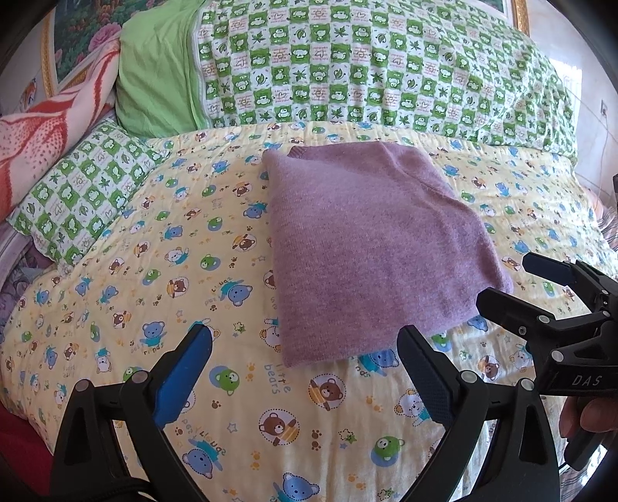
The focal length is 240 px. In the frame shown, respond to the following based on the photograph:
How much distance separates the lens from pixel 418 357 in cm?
8.6

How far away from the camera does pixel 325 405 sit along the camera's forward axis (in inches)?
6.38

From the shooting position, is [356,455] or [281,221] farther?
[281,221]

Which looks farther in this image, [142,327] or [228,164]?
[228,164]

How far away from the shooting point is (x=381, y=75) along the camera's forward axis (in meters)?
0.363

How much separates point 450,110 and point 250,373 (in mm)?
620

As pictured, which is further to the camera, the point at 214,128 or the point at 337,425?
the point at 214,128

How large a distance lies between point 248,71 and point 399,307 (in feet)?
1.643

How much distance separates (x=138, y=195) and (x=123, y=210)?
43 mm

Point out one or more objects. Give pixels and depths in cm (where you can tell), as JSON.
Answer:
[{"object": "folded purple knit sweater", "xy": [371, 247], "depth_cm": 19.3}, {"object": "green-checked quilt", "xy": [367, 66], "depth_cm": 35.4}, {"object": "checked pillow", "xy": [77, 189]}, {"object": "yellow bear-print bedspread", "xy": [155, 270], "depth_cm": 26.9}, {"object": "red-patterned blanket", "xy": [46, 128]}, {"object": "plain green pillow", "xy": [155, 77]}]

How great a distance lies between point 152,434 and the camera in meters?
0.041

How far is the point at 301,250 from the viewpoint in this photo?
197mm

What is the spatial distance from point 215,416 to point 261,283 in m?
0.143

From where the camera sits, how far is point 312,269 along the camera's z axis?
190mm

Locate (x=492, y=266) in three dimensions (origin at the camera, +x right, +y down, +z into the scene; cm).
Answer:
(18.4, 0.7, 18.2)

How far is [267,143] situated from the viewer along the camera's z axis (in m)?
0.425

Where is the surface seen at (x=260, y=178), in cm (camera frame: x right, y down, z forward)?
(-7.2, -13.0, 36.5)

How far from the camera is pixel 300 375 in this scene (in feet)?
0.597
